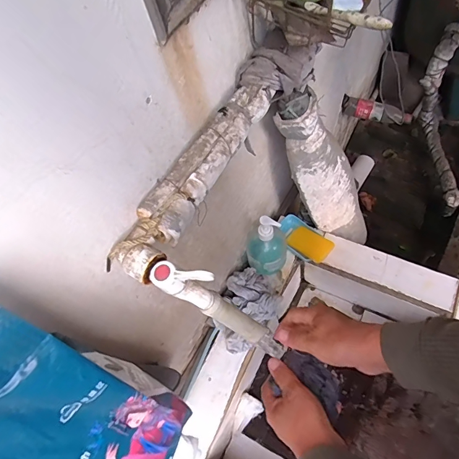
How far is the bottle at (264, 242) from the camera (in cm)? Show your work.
Opposite edges: (264, 216), (264, 276)
Physical size ≈ 12.5 cm
Size in pixels = 276 − 216 = 60 px
Focal length ≈ 380 px
Depth = focal length × physical size / size in pixels = 380 × 12.5 / 60 = 79.2 cm
